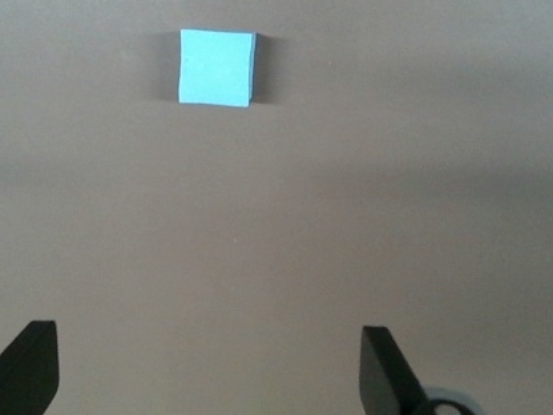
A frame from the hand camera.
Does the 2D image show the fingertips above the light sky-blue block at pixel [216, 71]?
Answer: no
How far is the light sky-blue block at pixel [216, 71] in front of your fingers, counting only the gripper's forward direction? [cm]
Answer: around 27.0 cm
